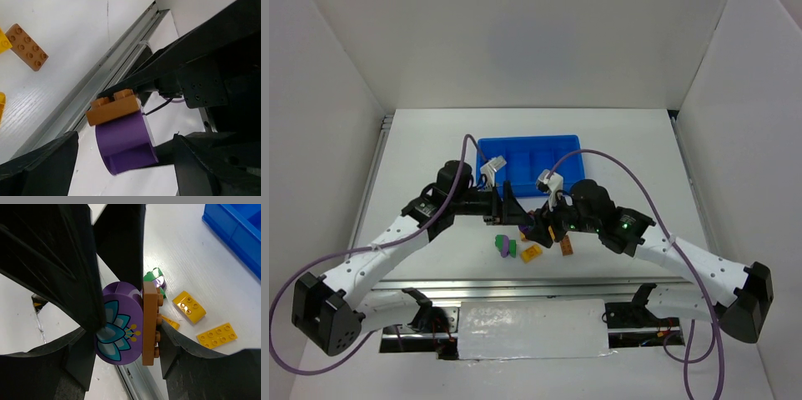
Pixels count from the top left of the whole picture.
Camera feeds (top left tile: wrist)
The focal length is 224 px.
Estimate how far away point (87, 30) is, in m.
0.426
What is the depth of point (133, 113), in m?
0.136
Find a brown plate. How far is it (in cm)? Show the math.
Location: (26, 46)
Endpoints: (17, 55), (33, 40)
Apparent span = sqrt((33 - 17)^2 + (55 - 40)^2) = 22 px
Physical span: about 3.2 cm
Depth = focal length * physical span / apparent span = 224 * 3.2 / 22 = 32.6 cm
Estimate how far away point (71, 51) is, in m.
0.396
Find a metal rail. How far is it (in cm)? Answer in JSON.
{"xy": [105, 71], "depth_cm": 48.2}
